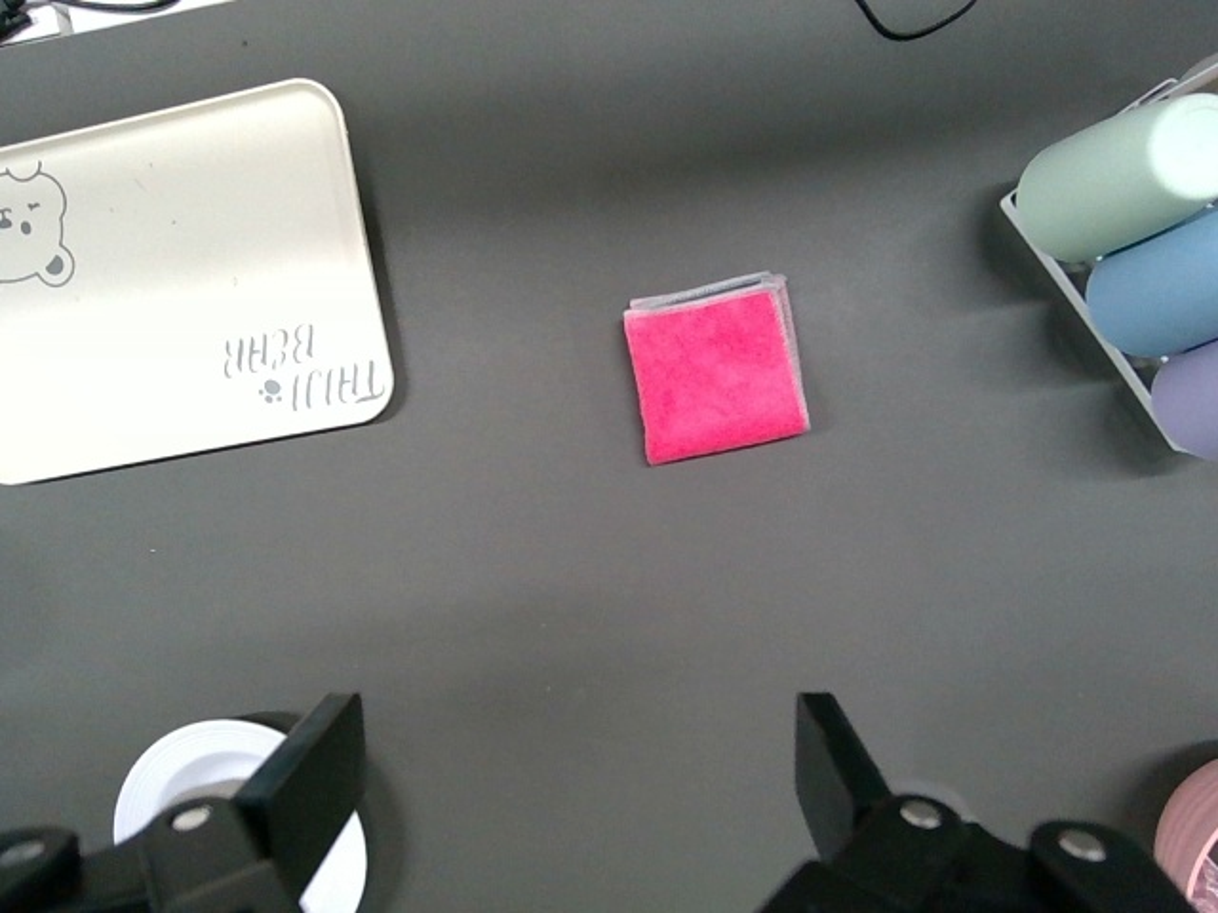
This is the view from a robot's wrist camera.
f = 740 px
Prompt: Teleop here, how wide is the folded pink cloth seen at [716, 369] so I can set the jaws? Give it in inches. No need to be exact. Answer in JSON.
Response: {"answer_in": 5}

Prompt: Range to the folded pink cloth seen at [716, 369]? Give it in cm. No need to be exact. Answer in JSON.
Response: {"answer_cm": 54}

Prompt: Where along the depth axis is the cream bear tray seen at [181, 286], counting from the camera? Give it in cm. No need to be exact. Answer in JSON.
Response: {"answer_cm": 59}

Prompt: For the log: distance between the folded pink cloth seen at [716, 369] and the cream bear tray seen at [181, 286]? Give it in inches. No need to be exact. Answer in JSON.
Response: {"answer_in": 17}

